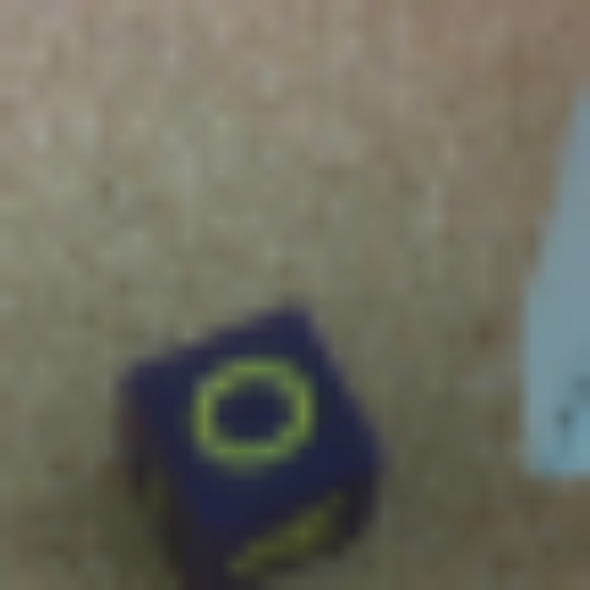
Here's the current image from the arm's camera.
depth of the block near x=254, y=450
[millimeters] 293
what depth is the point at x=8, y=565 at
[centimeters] 31.4
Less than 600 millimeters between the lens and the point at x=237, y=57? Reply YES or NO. YES.
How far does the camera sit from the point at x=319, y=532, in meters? 0.307
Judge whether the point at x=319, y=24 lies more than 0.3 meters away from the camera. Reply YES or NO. YES.
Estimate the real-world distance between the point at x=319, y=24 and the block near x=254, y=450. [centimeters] 13.0
